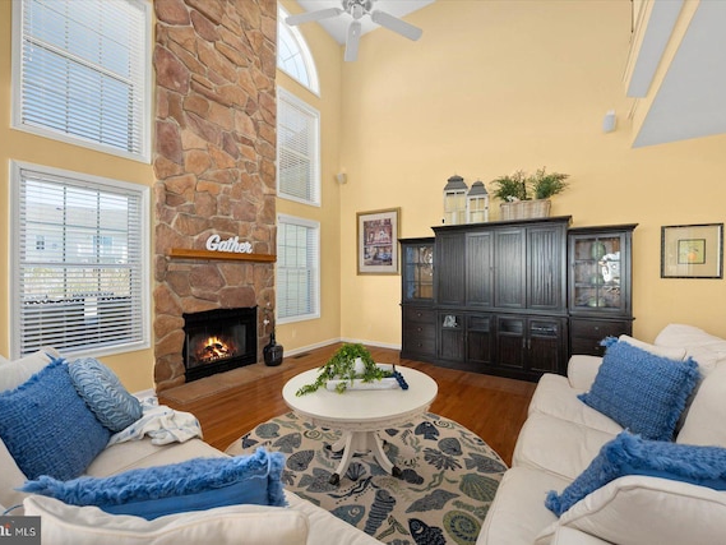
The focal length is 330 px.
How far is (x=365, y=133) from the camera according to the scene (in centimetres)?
578

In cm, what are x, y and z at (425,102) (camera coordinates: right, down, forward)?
(98, -267, 516)

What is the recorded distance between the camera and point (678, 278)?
3.55 m

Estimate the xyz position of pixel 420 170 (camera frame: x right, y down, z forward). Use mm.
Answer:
(911, -1622, 5213)

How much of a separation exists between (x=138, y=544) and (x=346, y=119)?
638cm

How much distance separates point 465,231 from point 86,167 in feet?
13.4

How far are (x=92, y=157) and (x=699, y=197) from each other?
6.05m

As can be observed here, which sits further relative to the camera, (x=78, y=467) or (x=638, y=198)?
(x=638, y=198)

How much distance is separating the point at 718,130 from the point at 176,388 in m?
6.14

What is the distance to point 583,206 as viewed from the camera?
13.2ft

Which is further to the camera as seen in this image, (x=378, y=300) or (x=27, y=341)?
(x=378, y=300)

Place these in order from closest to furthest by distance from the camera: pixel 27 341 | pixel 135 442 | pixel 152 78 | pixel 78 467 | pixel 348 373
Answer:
pixel 78 467 → pixel 135 442 → pixel 348 373 → pixel 27 341 → pixel 152 78

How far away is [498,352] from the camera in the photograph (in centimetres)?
399

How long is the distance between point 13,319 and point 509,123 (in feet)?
18.6

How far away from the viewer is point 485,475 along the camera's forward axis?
2.06 meters

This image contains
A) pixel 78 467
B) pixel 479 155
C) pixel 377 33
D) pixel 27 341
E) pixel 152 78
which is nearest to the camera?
pixel 78 467

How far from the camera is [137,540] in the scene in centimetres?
52

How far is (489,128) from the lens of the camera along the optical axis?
4644mm

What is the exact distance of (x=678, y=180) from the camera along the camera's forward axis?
3545 mm

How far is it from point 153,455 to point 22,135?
2.85m

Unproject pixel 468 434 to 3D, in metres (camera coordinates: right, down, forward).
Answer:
(0.83, 1.27, 2.56)

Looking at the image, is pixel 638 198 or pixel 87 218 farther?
pixel 638 198

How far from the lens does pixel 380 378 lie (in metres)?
2.19
